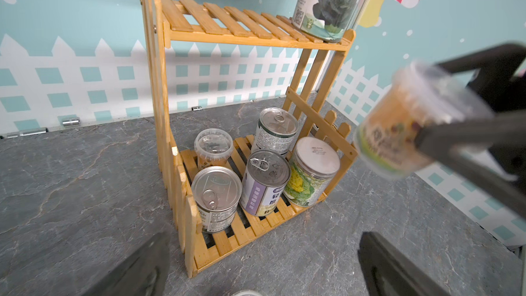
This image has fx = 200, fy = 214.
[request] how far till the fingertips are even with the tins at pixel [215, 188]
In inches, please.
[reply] roughly 6.6 inches
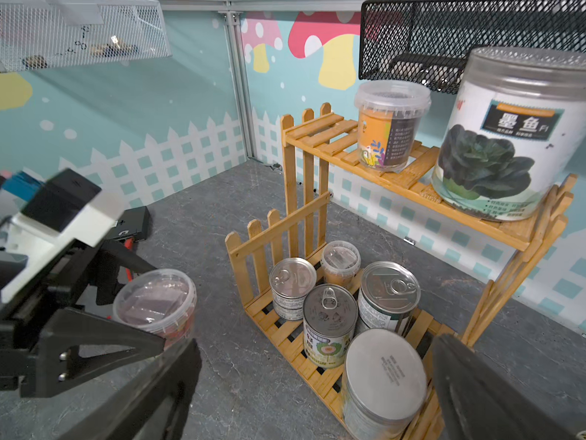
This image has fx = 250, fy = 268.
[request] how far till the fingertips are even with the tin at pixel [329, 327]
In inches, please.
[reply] roughly 6.6 inches
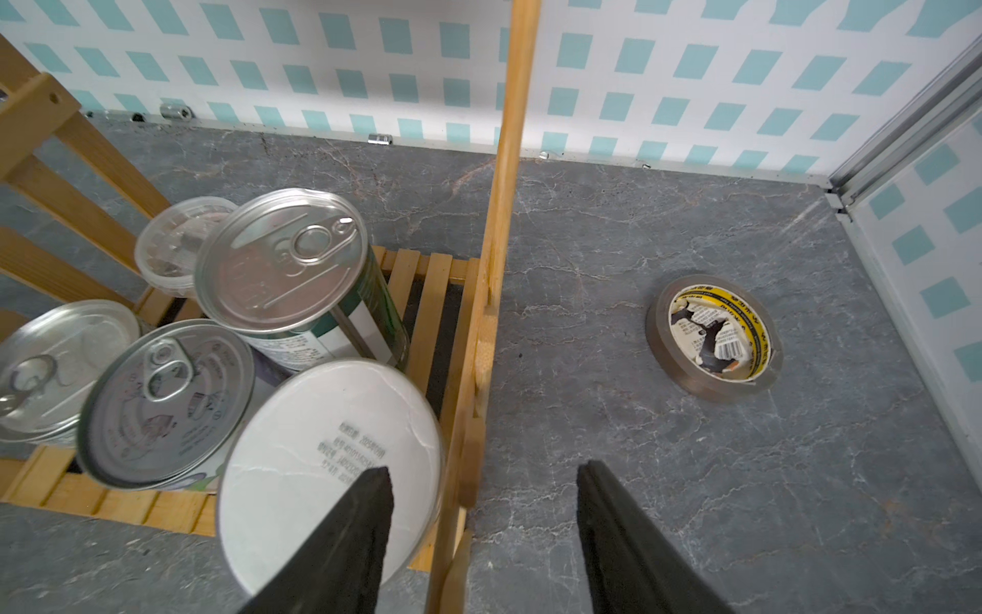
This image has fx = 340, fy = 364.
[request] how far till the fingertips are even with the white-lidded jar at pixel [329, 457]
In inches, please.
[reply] roughly 1.4 inches
